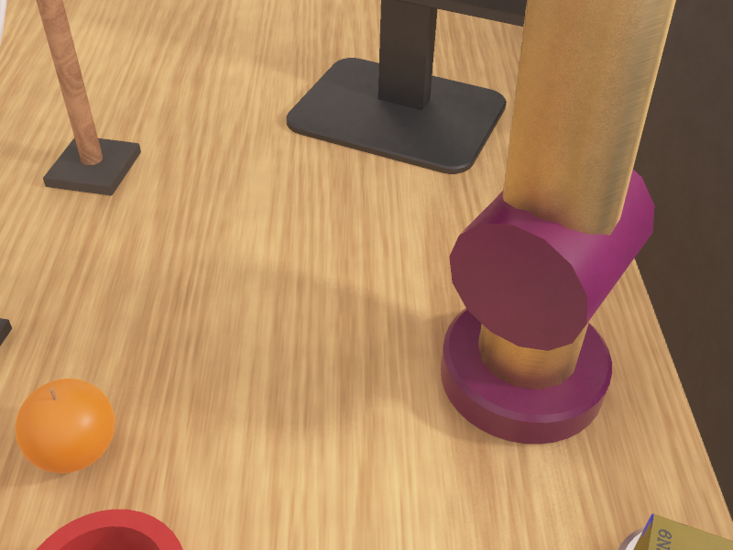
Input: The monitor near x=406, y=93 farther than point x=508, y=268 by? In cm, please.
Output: Approx. 39.9 cm
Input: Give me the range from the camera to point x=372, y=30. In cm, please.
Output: Approx. 107.3 cm
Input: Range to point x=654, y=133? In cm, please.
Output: Approx. 126.5 cm
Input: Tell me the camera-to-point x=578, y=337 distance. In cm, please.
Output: Approx. 57.5 cm
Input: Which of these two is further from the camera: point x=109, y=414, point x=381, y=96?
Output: Point x=381, y=96
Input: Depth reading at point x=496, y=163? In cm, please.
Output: Approx. 86.3 cm
